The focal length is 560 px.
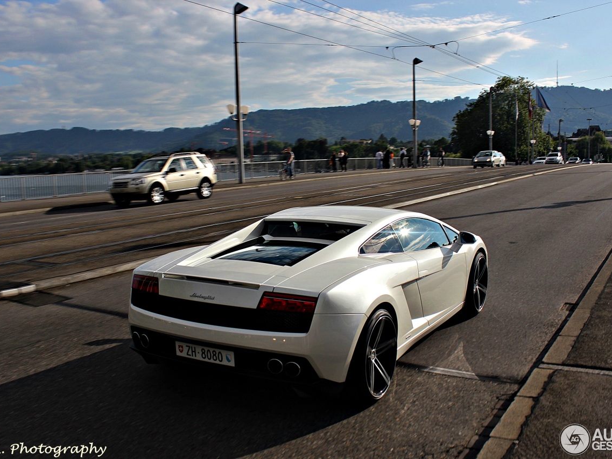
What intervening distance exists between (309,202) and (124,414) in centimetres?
1540

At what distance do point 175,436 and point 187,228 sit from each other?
33.7 ft

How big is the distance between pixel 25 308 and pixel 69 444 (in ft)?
12.1

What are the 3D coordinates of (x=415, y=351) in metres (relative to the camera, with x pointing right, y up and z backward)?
(0.93, -1.03, -4.79)

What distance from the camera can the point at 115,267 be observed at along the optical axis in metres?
8.36

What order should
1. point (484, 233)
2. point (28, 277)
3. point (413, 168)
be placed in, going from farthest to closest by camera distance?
point (413, 168), point (484, 233), point (28, 277)

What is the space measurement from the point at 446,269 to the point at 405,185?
21.4 m

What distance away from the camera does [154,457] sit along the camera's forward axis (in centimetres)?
300

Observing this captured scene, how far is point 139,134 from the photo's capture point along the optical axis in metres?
76.8

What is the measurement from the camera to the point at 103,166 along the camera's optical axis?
28822 millimetres

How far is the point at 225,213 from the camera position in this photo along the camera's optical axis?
16.5 meters

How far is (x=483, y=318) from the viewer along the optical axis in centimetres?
574

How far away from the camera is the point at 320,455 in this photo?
10.0 ft

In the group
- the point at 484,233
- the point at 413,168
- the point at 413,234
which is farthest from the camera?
the point at 413,168

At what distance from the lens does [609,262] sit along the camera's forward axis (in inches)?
331

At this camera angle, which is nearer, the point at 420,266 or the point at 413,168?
the point at 420,266

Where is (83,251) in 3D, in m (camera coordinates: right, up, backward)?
(-4.16, -0.40, -10.44)

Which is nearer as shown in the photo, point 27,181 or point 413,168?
point 27,181

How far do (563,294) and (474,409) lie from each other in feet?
11.8

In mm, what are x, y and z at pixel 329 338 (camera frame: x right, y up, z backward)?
(139, -645, -3326)

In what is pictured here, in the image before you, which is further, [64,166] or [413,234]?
[64,166]

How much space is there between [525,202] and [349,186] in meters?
9.41

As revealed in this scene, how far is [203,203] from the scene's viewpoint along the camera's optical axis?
68.2 ft
